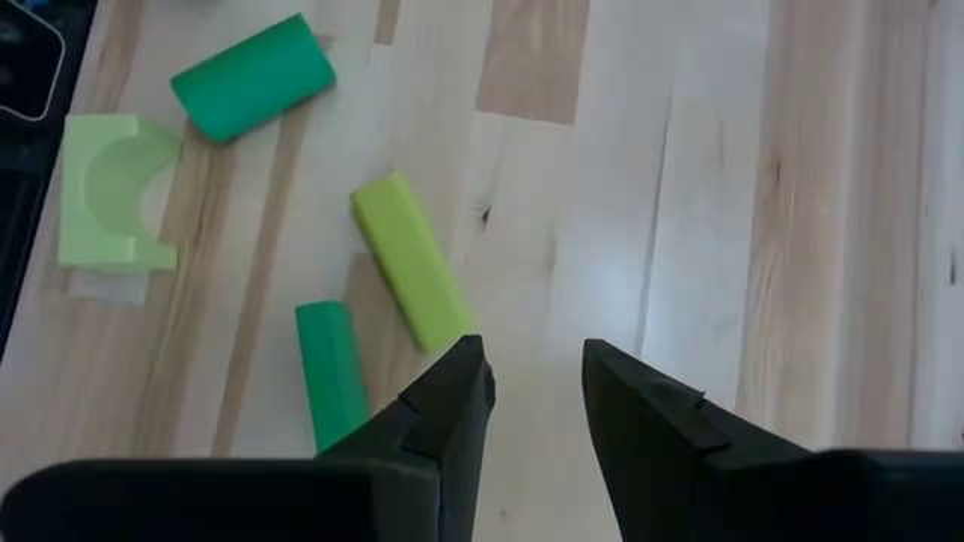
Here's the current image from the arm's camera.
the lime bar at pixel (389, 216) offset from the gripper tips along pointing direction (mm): 104
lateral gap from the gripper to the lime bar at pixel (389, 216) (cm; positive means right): -5
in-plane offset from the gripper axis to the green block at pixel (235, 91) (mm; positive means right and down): [-115, -56]
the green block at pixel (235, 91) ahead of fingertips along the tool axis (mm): 117
